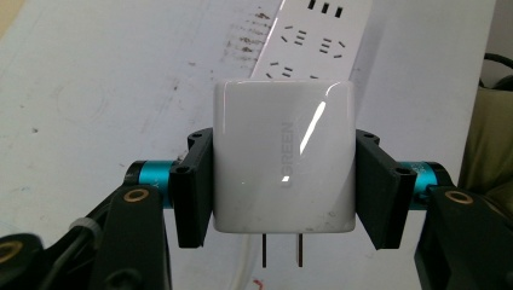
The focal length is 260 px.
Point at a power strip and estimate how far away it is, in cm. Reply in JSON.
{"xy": [313, 39], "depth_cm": 25.2}
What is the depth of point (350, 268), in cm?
22.9
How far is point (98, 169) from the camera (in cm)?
25.4
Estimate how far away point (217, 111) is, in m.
0.097
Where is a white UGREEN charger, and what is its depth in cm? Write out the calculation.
Pixel: (283, 120)
Endpoints: (284, 81), (284, 232)
Size in the image = 232 - 81 = 151 px
True size ≈ 5.5 cm
Distance from the camera = focal length · true size / size in the image = 260 · 5.5 / 151 = 9.5 cm
